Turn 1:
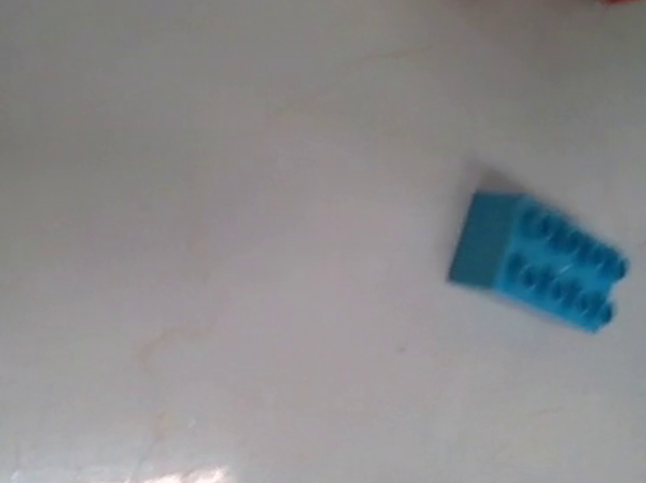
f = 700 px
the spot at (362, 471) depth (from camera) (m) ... 0.217
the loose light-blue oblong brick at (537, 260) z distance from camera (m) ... 0.229
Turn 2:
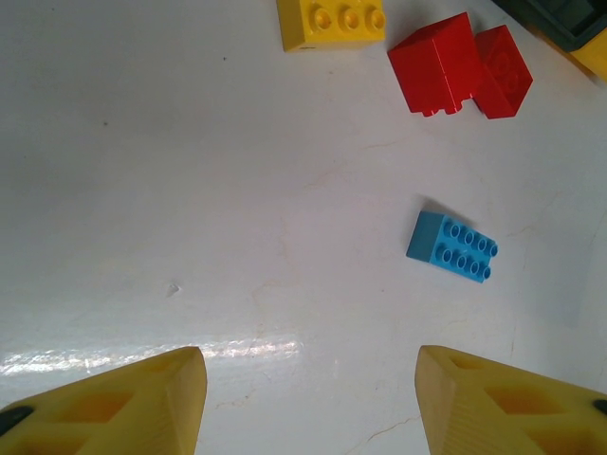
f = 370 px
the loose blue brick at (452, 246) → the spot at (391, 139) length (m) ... 0.079
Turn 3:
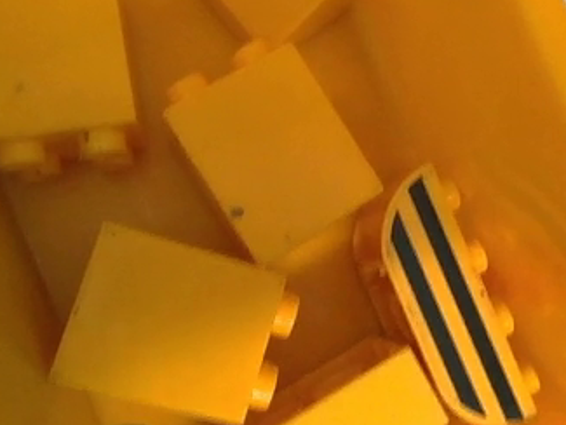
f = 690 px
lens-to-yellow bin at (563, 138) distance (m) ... 0.114
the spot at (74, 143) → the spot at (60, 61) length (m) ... 0.017
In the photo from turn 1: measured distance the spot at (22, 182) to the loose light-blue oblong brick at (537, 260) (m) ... 0.158
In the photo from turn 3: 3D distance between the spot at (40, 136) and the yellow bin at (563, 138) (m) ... 0.101
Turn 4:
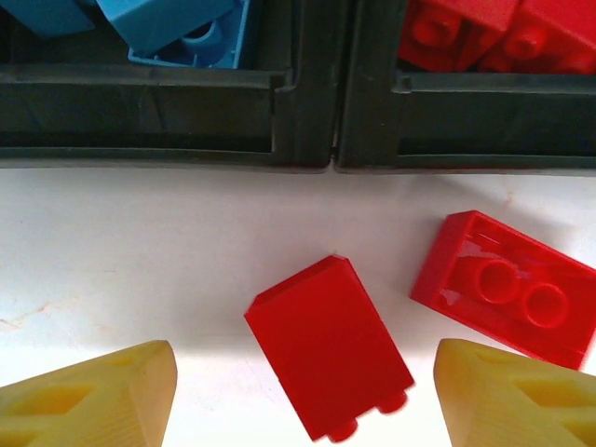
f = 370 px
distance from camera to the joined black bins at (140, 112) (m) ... 0.091
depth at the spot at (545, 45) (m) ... 0.103
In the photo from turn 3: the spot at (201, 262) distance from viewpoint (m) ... 0.141
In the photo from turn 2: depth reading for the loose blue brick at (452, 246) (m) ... 0.237
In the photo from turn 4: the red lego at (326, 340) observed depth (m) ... 0.096
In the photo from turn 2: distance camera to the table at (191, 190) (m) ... 0.162
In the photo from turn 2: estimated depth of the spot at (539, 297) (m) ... 0.348
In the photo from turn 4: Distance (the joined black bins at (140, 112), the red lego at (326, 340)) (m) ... 0.075
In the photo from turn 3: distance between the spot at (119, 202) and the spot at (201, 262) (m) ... 0.040
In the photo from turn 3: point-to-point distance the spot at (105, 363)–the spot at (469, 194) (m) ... 0.087
